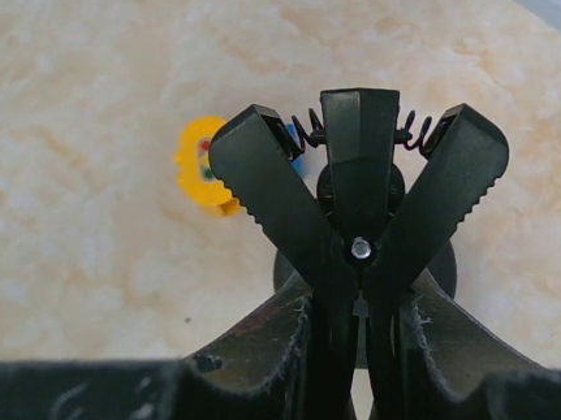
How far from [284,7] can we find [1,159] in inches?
9.17

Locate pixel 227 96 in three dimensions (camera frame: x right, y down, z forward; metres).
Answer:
(-0.038, -0.085, 0.430)

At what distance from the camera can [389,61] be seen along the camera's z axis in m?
0.427

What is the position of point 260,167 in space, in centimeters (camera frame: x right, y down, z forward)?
(-0.3, -0.8, 10.2)

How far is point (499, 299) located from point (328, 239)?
30.7 centimetres

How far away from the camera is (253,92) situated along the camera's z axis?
43.0 centimetres

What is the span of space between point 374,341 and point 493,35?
39.2cm

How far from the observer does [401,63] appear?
426 mm

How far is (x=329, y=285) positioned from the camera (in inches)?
4.11

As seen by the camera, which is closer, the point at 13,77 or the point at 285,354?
the point at 285,354

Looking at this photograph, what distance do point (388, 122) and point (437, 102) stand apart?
0.337 metres

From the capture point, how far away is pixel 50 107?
43.9 cm

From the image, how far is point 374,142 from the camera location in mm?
101

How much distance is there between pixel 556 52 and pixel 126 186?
344 mm

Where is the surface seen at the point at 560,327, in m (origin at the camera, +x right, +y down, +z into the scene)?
(0.191, 0.081, 0.363)

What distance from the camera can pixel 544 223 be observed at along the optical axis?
0.382 metres

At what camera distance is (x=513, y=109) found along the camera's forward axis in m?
0.408

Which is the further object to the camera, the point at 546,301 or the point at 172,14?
the point at 172,14

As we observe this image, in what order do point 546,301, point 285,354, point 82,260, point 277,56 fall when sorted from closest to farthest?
1. point 285,354
2. point 546,301
3. point 82,260
4. point 277,56

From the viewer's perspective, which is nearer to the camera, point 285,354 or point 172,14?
point 285,354

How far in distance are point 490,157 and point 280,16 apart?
15.11 inches

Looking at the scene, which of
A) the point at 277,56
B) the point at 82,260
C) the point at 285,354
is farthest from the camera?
the point at 277,56

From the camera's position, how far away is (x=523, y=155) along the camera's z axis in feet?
1.303
